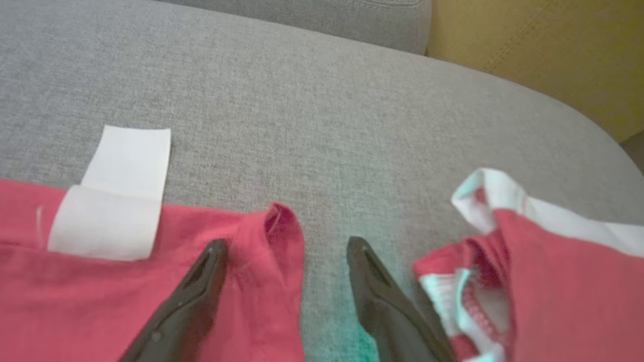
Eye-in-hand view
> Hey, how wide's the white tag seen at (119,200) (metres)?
About 0.029 m across.
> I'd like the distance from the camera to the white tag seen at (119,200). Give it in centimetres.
Around 9.7 cm.
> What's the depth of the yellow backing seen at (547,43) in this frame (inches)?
Maybe 11.1 in.
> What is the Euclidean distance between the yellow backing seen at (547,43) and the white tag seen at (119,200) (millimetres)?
The distance is about 405 mm.
